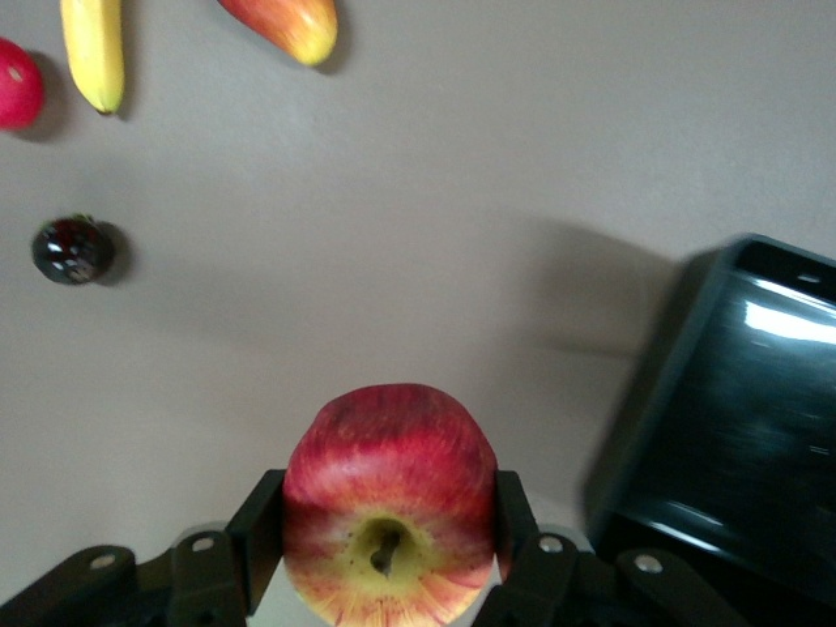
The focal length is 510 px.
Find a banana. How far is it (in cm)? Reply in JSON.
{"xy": [92, 22], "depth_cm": 39.4}
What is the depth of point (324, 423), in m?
0.149
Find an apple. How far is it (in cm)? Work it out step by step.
Position in the image: (387, 534)
Opposite edges: (283, 502), (493, 508)
Span in the image = sqrt((493 - 283)**2 + (508 - 502)**2) = 210 px
True span ~ 5.9 cm
Depth = focal length * true span / span in the image = 510 * 5.9 / 210 = 14.3 cm
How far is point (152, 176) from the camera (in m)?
0.456
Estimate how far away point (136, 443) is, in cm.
53.0
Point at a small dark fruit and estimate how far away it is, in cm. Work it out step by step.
Position in the image: (73, 251)
Opposite edges: (47, 276), (97, 226)
Span in the image = sqrt((97 - 47)**2 + (276 - 226)**2) = 71 px
True span ~ 6.0 cm
Depth = focal length * true span / span in the image = 510 * 6.0 / 71 = 43.1 cm
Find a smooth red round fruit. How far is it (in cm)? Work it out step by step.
Position in the image: (21, 116)
Opposite edges: (22, 48), (22, 127)
Span in the image = 127 - 48 = 79 px
True span ~ 6.1 cm
Depth = focal length * true span / span in the image = 510 * 6.1 / 79 = 39.4 cm
